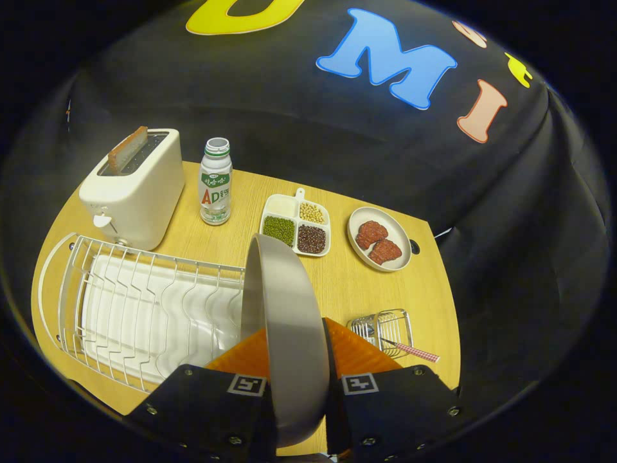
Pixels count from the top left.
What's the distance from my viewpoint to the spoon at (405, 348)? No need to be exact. approximately 27 cm
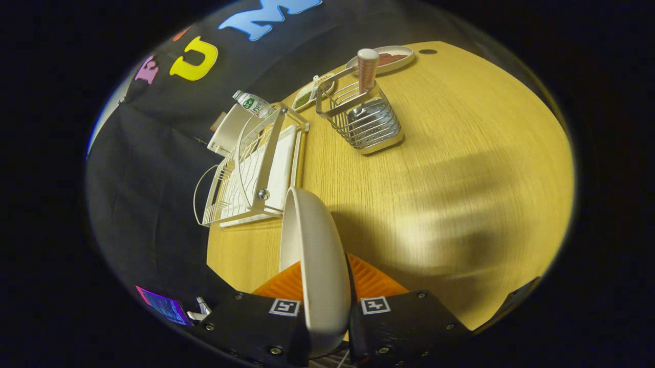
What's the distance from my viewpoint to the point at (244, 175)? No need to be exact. approximately 45 cm
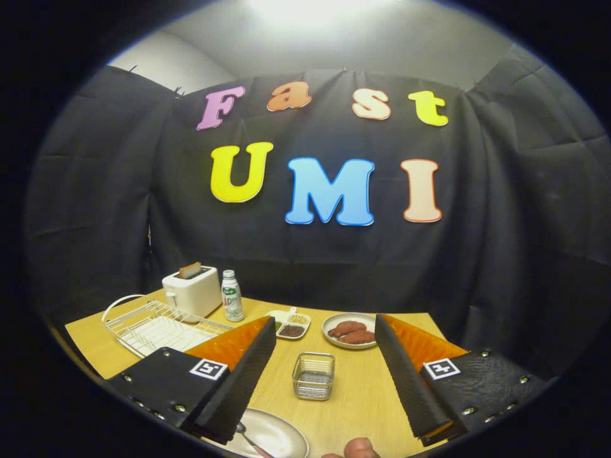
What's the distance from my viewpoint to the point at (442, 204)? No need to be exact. approximately 73 cm
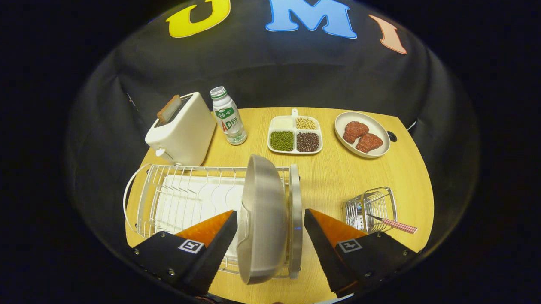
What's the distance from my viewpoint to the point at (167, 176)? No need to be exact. approximately 35 cm
